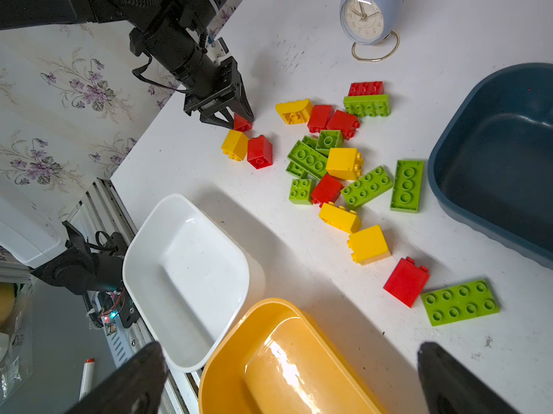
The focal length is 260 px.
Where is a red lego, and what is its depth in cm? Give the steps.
Location: (409, 278)
Opposite edges: (396, 298), (416, 266)
Apparent span = sqrt((416 - 396)^2 + (298 - 266)^2) = 38 px
Real span ≈ 3.7 cm
Distance = focal length * real span / apparent span = 260 * 3.7 / 38 = 25.3 cm
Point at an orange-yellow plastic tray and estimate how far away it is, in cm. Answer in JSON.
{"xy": [280, 389], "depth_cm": 32.4}
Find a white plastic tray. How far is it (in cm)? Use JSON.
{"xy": [192, 278], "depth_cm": 44.2}
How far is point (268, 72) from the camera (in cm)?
52.9
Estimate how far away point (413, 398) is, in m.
0.27
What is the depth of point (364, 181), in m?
0.35
